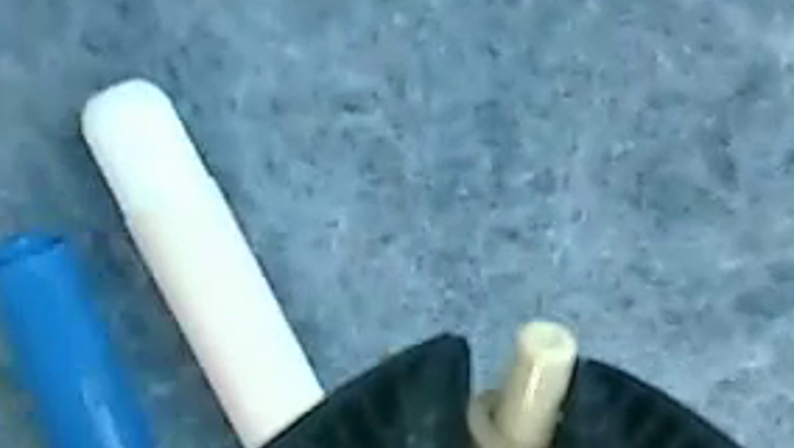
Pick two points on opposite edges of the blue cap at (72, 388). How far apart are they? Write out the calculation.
Physical size ≈ 1.2 cm
Endpoints: (37, 405), (123, 366)
Size in the image = √((123 − 37)² + (405 − 366)²) = 94 px
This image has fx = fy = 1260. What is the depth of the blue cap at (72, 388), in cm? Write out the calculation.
Distance = focal length × physical size ÷ size in the image = 1260 × 1.2 ÷ 94 = 16.1 cm
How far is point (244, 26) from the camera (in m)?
0.164
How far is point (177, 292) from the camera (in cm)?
16.2
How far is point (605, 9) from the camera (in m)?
0.166
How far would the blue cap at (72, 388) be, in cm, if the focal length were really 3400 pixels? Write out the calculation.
Distance = focal length × physical size ÷ size in the image = 3400 × 1.2 ÷ 94 = 43.4 cm
